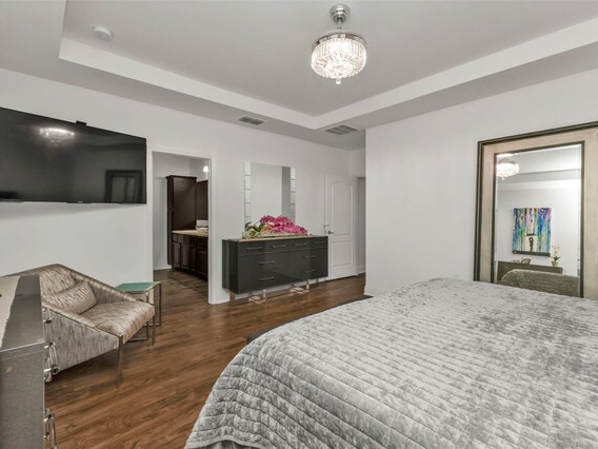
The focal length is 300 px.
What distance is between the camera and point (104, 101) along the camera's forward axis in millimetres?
3324

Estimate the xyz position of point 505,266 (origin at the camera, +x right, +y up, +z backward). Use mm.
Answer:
(2239, -450, -3173)

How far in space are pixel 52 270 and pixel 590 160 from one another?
491 cm

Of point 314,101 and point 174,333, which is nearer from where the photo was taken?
point 174,333

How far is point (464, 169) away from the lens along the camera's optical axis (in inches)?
140

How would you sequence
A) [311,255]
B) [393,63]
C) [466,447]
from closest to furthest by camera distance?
[466,447] → [393,63] → [311,255]

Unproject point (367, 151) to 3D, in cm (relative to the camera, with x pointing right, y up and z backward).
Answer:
(108, 114, -459)

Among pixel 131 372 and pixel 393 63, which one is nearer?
pixel 131 372

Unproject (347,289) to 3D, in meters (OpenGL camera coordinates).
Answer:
(0.85, -1.13, -5.13)

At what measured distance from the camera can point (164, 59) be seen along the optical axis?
2.92 m

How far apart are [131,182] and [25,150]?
0.92m

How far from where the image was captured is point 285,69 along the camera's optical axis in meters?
3.10

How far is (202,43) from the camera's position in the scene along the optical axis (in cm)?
264

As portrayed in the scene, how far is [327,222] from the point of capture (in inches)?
227

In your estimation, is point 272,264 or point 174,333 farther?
point 272,264

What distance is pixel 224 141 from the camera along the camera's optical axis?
14.3ft

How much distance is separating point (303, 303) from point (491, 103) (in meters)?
3.44

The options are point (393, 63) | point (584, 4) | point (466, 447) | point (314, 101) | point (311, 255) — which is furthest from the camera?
point (311, 255)

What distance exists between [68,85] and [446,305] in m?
4.03

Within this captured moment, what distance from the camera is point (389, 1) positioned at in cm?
212

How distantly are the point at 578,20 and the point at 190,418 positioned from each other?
4063 mm

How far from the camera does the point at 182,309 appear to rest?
4006 mm

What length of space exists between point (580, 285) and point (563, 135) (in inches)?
56.5
